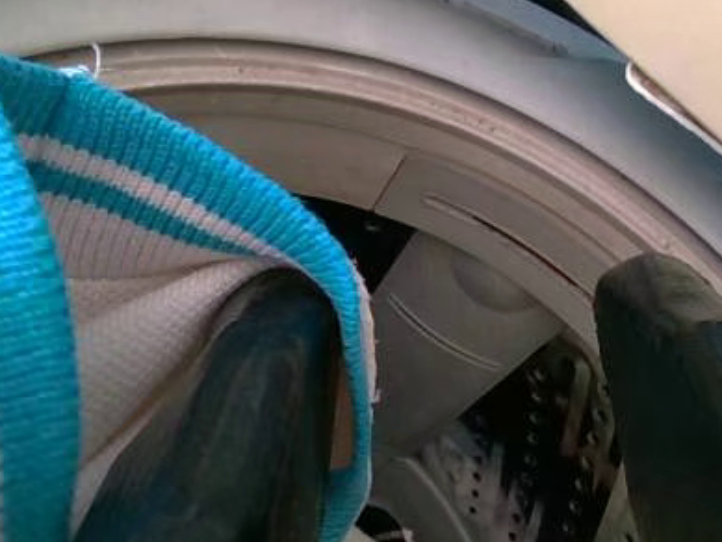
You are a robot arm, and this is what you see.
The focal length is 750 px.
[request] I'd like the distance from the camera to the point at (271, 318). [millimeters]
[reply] around 83 mm
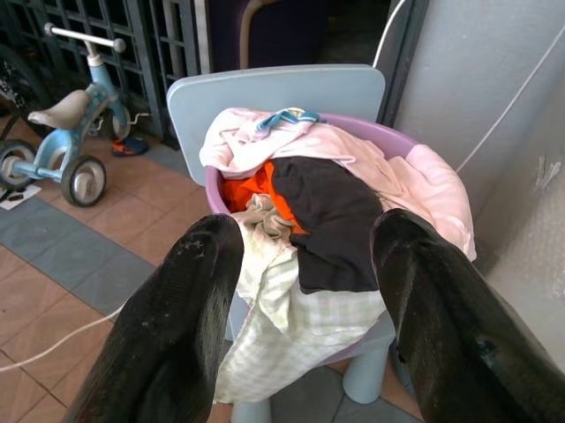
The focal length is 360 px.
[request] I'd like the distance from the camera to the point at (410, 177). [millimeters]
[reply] around 531 mm
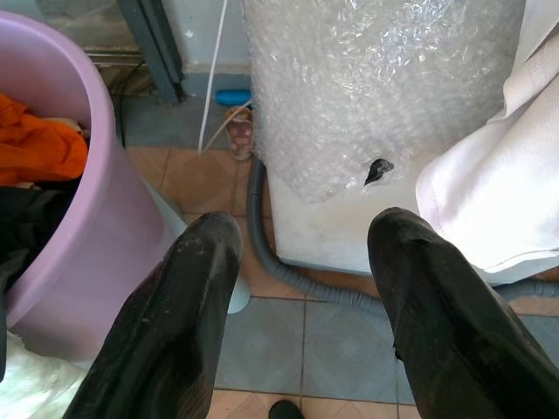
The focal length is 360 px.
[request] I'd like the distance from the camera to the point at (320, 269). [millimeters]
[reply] around 804 mm
